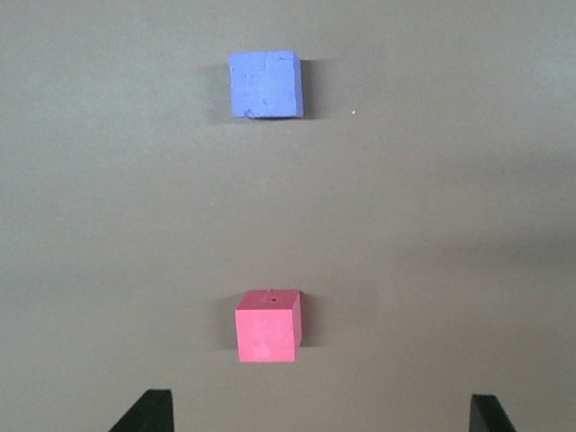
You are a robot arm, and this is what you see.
Is the red block at 267,314 less than 20 centimetres wide? Write 1 for yes and 0 for no. -> 1
In the robot's view, is the purple block at 265,77 wider than 3 centimetres? Write 1 for yes and 0 for no. -> 1
In the image, does the red block at 267,314 appear up or down from the purple block at 265,77? -> down
